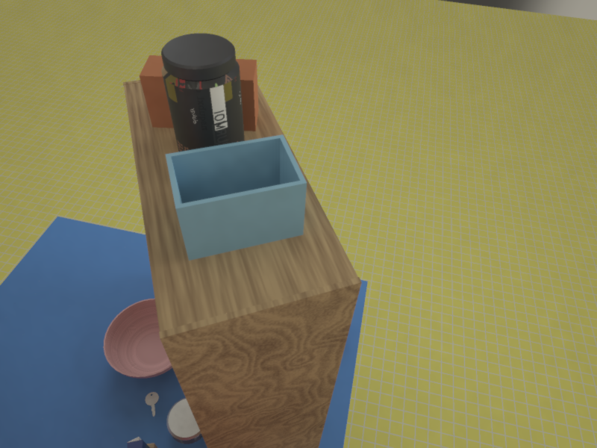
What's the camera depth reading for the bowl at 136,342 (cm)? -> 101.1
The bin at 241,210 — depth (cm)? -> 37.3
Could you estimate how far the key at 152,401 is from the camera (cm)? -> 92.7
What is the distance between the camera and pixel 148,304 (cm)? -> 102.3
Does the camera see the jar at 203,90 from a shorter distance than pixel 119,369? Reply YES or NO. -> YES
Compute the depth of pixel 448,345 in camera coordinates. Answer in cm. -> 188.8
